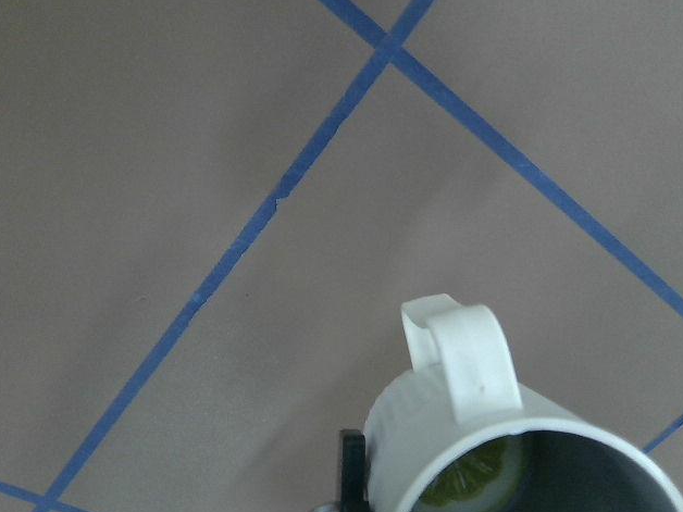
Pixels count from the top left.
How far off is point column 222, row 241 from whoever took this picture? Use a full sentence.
The camera sees point column 222, row 241 at a depth of 11.8 inches.
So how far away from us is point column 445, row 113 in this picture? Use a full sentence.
The distance between the camera and point column 445, row 113 comes out to 11.2 inches.
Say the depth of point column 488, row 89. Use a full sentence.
Point column 488, row 89 sits 11.1 inches from the camera.
